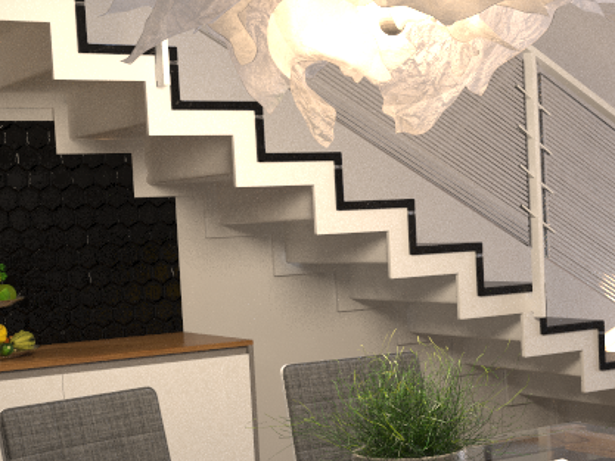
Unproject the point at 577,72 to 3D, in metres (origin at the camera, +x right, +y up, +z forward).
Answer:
(1.29, 0.75, 6.23)

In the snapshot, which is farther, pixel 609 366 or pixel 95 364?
pixel 609 366

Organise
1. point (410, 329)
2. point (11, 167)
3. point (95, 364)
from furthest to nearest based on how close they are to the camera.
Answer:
point (410, 329)
point (11, 167)
point (95, 364)

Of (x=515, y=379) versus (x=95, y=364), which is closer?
(x=95, y=364)

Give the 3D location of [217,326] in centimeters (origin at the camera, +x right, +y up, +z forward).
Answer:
(-36, -39, 527)

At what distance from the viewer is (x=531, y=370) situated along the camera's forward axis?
5.42 metres

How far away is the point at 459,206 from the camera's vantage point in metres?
5.87

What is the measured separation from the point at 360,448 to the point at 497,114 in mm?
2345

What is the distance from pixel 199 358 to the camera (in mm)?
4584

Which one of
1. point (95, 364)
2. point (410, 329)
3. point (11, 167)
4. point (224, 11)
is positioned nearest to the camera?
point (224, 11)

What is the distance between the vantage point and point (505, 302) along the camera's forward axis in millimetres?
4866

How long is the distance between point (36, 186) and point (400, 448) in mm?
2680

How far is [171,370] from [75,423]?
1479 mm

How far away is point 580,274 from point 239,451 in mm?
1476

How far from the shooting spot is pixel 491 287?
483cm

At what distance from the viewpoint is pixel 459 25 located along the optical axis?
8.43 ft

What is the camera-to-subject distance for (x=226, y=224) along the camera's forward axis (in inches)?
208

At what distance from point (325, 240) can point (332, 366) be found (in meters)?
1.58

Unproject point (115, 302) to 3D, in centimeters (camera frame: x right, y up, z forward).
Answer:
(-73, -28, 504)

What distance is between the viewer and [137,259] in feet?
16.7

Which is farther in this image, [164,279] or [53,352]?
[164,279]

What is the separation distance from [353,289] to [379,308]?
20cm

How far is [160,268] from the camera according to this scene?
5.13m
